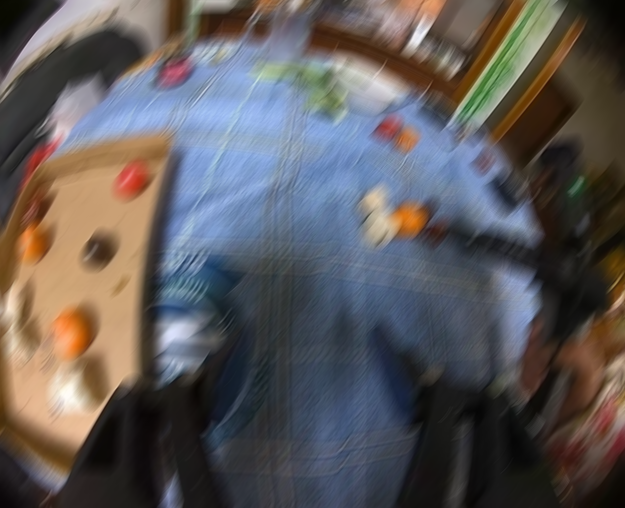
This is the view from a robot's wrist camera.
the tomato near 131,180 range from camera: 16.0 cm
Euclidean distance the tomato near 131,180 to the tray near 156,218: 5.6 cm
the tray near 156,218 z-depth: 15.6 cm
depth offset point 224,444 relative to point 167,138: -5.4 cm
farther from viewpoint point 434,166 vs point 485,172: point 485,172
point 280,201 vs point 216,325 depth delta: 5.8 cm
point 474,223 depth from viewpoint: 29.1 cm
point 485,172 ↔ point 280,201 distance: 46.5 cm
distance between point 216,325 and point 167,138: 17.8 cm
